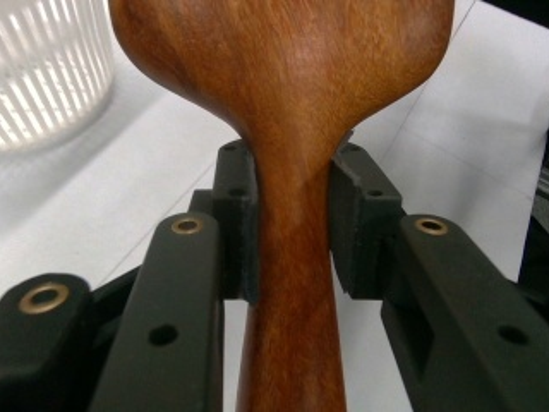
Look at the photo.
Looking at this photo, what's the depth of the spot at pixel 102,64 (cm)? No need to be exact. 23 cm
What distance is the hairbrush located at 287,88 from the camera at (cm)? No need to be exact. 8 cm
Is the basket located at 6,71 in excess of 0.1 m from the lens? yes
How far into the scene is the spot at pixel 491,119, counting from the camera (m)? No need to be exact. 0.31 m
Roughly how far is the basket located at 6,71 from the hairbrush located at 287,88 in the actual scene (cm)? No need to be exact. 16 cm
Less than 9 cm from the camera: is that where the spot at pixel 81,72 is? no
